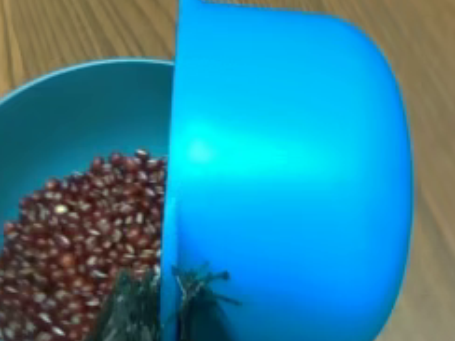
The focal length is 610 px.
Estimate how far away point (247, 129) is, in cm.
9.7
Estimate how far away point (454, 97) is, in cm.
38.3
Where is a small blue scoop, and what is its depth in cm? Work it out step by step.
Pixel: (288, 185)
Edge pixels: (171, 174), (411, 189)
Size in the image = √((411 - 171)² + (189 - 174)²) = 240 px
True size ≈ 4.0 cm
Distance from the camera = focal length · true size / size in the image = 610 · 4.0 / 240 = 10.2 cm
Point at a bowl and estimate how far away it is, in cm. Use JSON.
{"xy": [84, 112], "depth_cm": 29.2}
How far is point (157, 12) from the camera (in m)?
0.420
